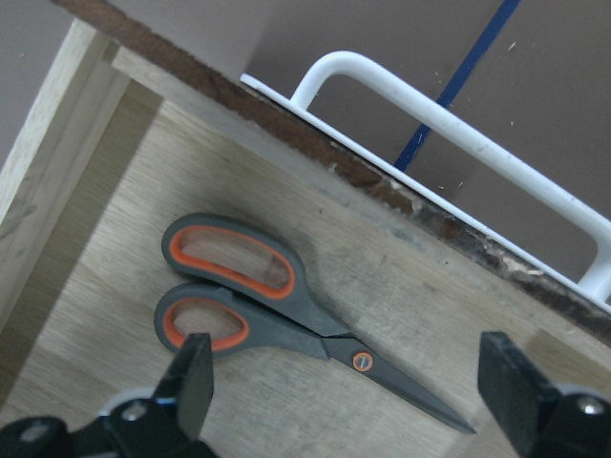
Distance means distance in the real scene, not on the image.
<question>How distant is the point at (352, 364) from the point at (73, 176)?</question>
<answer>16.7 cm</answer>
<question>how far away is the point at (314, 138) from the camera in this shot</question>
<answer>15.2 cm</answer>
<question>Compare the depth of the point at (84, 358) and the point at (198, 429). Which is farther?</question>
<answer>The point at (84, 358)</answer>
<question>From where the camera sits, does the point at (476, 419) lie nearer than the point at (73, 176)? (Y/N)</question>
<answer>N</answer>
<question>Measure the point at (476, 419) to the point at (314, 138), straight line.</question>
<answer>19.6 cm</answer>
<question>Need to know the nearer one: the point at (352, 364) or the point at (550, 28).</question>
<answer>The point at (352, 364)</answer>
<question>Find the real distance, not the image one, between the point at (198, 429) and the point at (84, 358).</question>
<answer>14.8 cm</answer>
